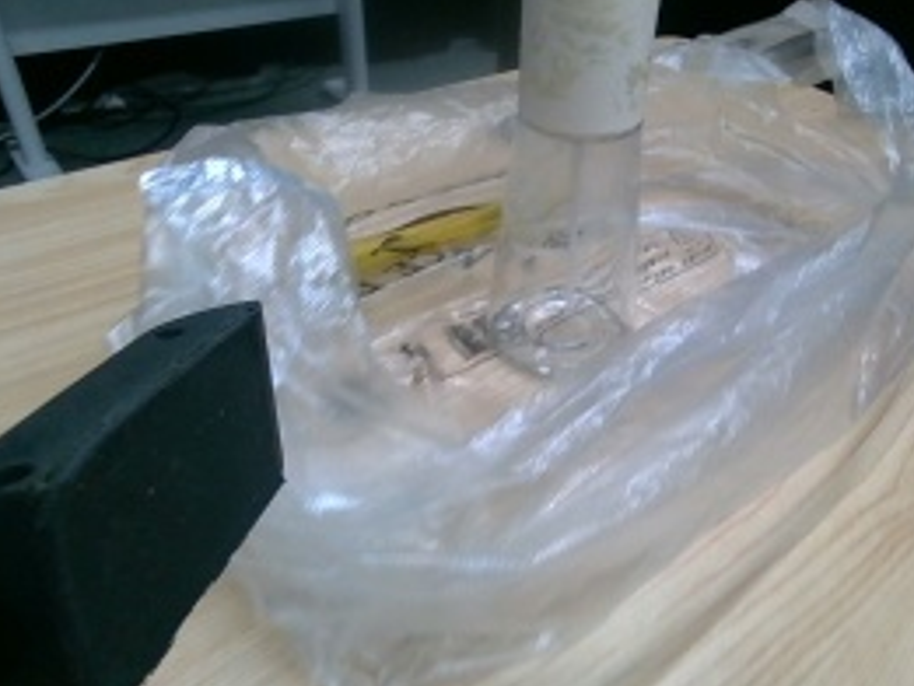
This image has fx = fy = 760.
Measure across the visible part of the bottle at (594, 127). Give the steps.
Actual size ≈ 4.2 cm
Opposite edges: (518, 120), (639, 132)
Apparent size = √((639 - 518)² + (132 - 120)²) = 122 px
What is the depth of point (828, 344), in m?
0.305
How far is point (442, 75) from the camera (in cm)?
229.8
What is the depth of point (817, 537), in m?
0.260
